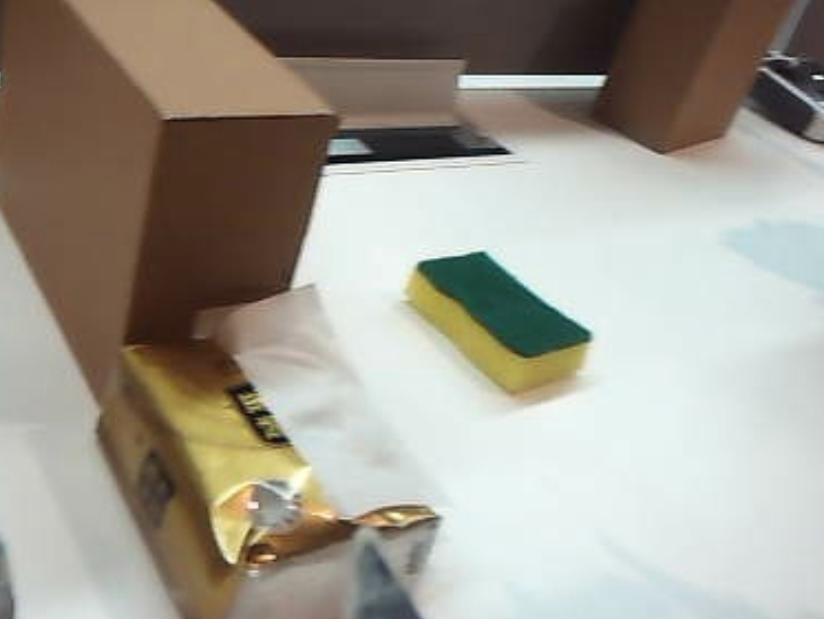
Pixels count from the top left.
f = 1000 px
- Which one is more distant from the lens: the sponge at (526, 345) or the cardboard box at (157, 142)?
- the sponge
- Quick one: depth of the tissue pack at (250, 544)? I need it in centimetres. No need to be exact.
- ~38 cm
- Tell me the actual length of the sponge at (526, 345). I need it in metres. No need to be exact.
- ~0.12 m
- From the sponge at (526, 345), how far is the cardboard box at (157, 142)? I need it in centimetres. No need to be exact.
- ~30 cm
